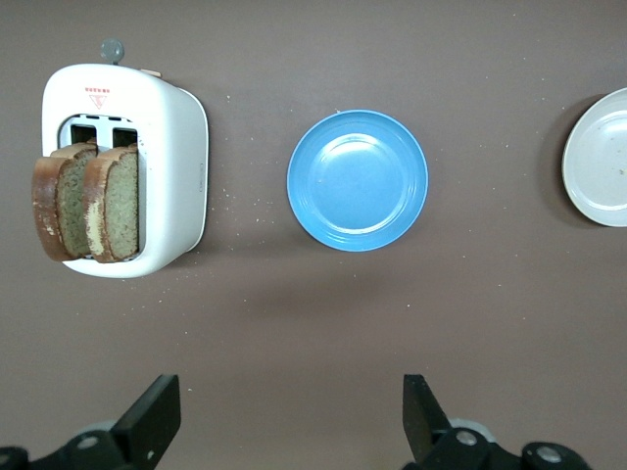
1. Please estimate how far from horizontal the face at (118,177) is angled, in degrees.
87
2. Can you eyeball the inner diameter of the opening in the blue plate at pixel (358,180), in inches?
7.3
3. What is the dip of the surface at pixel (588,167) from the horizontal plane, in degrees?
2
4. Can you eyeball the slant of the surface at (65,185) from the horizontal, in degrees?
87
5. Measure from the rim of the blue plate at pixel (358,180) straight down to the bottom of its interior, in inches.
0.7
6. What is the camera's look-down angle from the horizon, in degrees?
79
